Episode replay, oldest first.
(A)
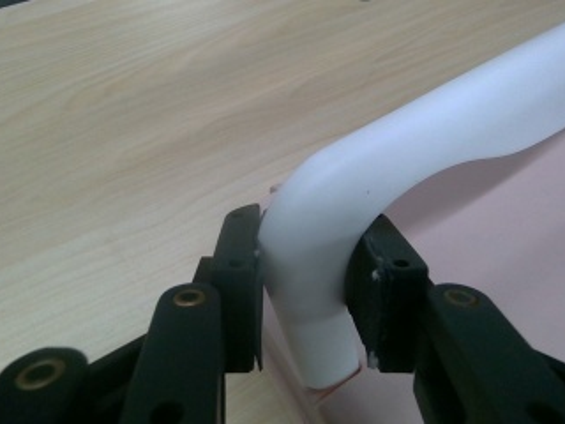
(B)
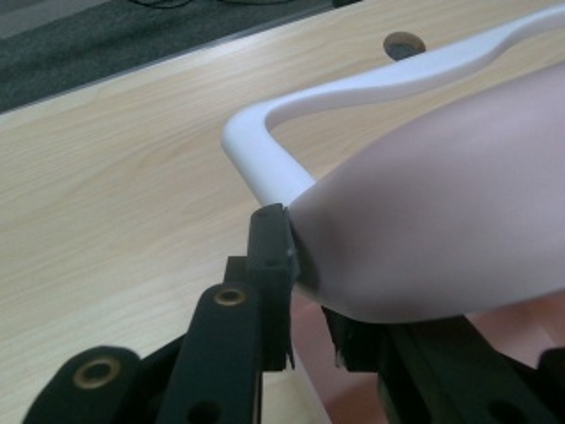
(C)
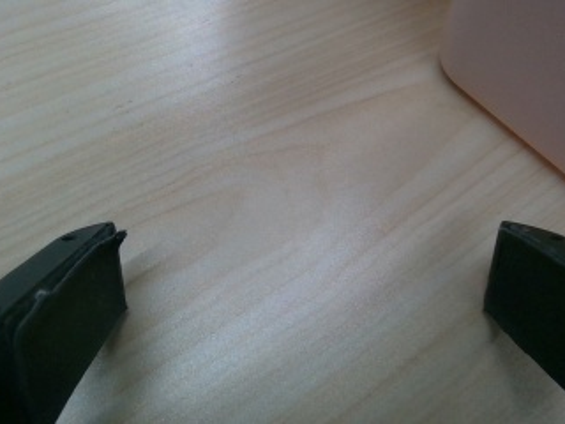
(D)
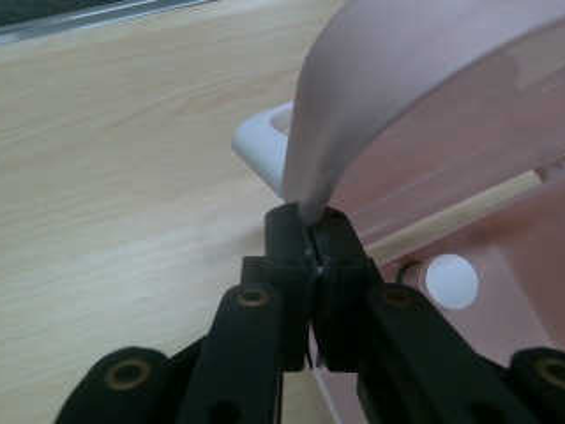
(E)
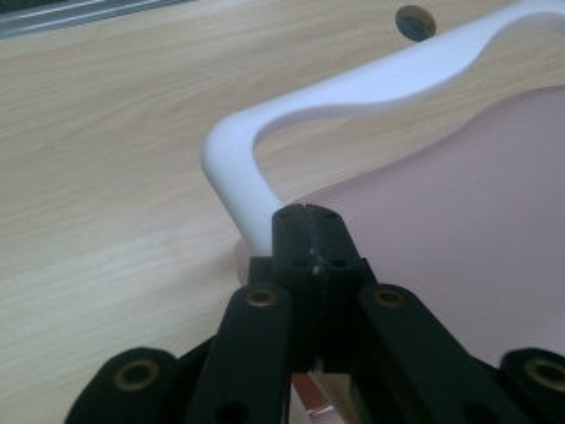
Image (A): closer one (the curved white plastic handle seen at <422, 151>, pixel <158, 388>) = pixel <158, 388>
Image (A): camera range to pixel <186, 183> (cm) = 31.6
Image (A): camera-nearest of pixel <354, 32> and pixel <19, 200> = pixel <19, 200>
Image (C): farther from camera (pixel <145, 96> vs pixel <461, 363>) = pixel <145, 96>
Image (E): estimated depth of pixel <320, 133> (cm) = 38.0
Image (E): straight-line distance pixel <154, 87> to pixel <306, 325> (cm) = 33.7
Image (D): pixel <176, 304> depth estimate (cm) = 31.0
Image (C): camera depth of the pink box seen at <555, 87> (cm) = 10.4
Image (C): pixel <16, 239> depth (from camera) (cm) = 10.2
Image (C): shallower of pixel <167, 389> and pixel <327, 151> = pixel <167, 389>
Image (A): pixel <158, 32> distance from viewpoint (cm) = 34.6
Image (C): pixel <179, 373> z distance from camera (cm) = 8.9
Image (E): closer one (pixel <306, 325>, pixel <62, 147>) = pixel <306, 325>
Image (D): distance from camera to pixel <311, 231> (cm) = 9.9
